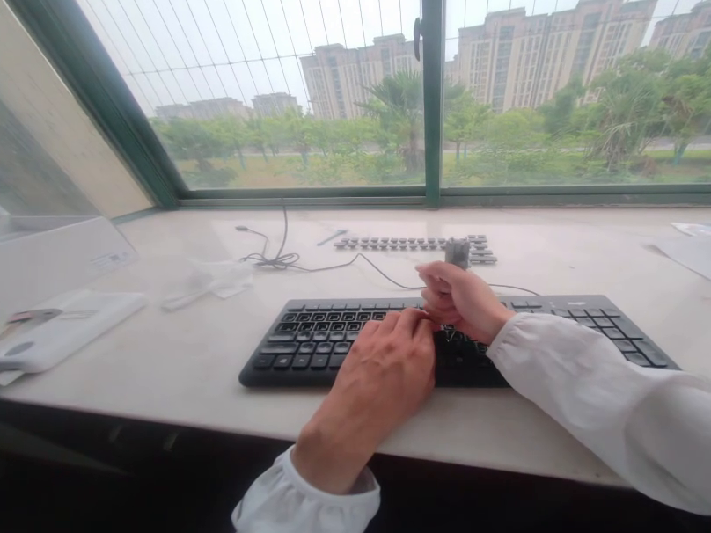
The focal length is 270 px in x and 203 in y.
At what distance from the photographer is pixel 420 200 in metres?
0.874

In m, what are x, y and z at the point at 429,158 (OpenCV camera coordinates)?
(0.193, -0.369, 0.667)

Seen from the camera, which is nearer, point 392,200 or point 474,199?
point 474,199

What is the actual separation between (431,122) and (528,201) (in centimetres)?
39.6

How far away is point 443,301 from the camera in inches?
10.36

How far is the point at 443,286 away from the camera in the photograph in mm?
260

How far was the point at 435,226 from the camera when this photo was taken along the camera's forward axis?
0.646 m

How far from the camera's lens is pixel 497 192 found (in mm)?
721

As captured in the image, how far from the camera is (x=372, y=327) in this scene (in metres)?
0.276

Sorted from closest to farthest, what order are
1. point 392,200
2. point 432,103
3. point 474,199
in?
point 432,103
point 474,199
point 392,200

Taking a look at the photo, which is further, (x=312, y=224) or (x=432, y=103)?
(x=312, y=224)

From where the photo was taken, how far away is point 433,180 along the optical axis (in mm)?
711

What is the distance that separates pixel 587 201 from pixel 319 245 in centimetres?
75.9

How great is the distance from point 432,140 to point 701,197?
2.525 ft

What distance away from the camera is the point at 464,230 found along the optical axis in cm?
59.1

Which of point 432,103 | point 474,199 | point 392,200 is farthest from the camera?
point 392,200

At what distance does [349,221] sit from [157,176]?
717 millimetres

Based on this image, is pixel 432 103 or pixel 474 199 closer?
pixel 432 103

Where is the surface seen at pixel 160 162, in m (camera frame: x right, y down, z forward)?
(-0.622, -0.453, 1.012)

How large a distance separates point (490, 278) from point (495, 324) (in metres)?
0.216

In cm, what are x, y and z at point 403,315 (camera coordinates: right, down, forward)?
(5.0, 6.5, 27.2)

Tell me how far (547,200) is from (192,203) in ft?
3.979

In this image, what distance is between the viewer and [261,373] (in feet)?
0.996
